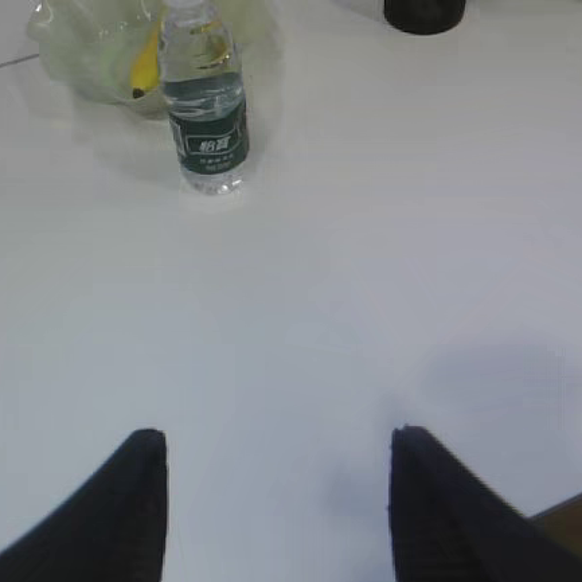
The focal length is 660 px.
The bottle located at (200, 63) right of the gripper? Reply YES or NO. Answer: NO.
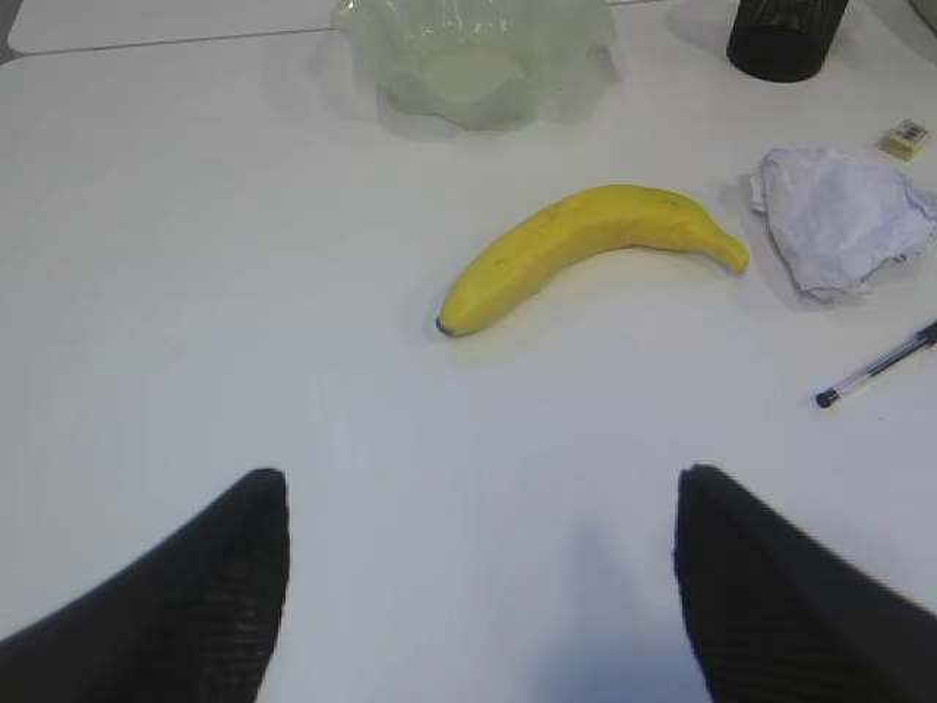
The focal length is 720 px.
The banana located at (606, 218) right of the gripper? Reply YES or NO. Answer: YES.
